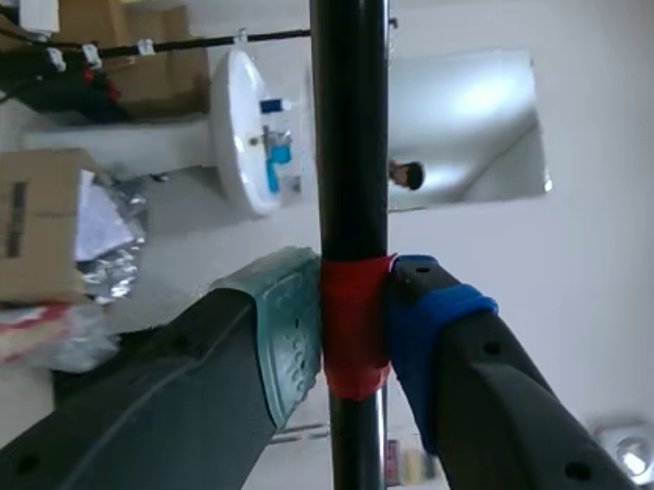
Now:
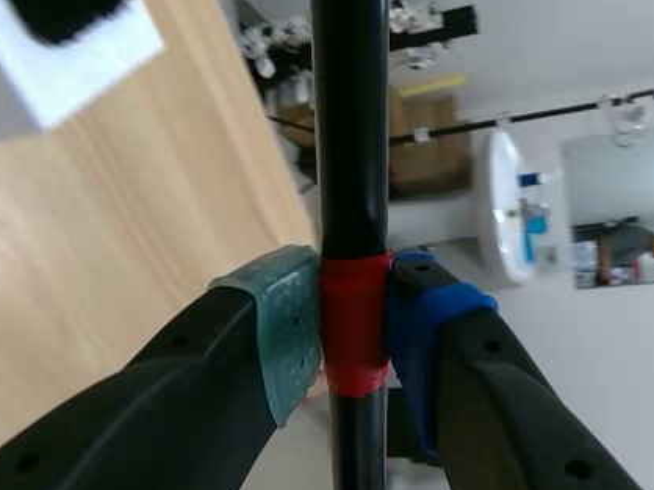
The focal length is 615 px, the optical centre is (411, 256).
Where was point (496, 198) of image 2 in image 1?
[236, 124]
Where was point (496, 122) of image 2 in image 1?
[233, 40]
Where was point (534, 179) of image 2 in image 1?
[276, 105]
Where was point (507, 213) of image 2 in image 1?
[248, 141]
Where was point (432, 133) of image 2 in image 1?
[158, 47]
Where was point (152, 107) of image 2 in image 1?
out of view
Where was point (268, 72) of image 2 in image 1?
out of view
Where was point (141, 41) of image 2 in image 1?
out of view
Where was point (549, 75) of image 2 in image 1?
out of view
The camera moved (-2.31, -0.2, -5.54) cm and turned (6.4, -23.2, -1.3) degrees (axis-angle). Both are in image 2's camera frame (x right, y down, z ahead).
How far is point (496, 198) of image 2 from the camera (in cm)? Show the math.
Same point in image 1: (236, 124)
Lens distortion: small
With the camera's turn undone = (236, 124) rotated by (-6.4, 23.2, 1.3) degrees = (493, 197)
Shift in x = 493 - 496 = -3 px, too small to triangulate
Depth by eye: about 229.6 cm
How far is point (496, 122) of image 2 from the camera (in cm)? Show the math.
Same point in image 1: (233, 40)
Lens distortion: small
With the camera's turn undone = (233, 40) rotated by (-6.4, 23.2, 1.3) degrees = (493, 120)
Shift in x = 493 - 496 = -3 px, too small to triangulate
Depth by eye: about 192.0 cm
